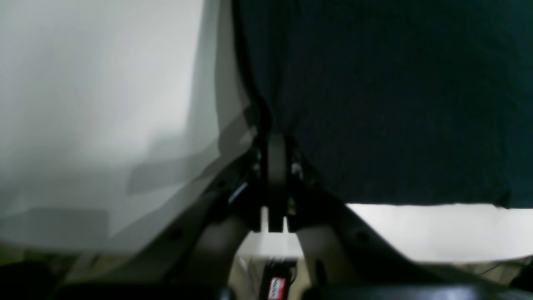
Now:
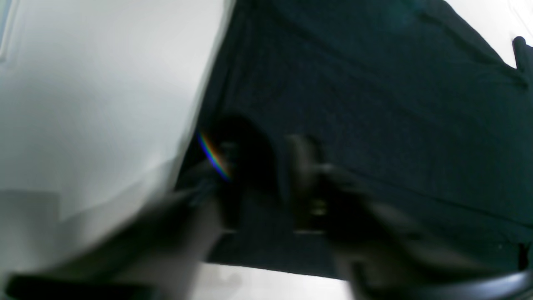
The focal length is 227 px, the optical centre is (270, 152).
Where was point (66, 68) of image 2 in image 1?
out of view
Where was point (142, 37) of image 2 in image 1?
out of view
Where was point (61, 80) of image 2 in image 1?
out of view
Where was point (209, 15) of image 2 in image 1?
out of view
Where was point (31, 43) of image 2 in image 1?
out of view
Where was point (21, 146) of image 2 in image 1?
out of view
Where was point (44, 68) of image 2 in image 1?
out of view
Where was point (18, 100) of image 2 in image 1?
out of view
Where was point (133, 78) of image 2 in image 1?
out of view
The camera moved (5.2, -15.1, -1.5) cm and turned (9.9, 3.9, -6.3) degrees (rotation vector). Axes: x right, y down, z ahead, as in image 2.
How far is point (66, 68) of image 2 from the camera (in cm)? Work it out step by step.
Same point in image 1: out of view, so can't triangulate
Depth ~ 13.3 cm
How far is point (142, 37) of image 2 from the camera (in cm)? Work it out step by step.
Same point in image 1: out of view, so can't triangulate
Depth ~ 15.0 cm
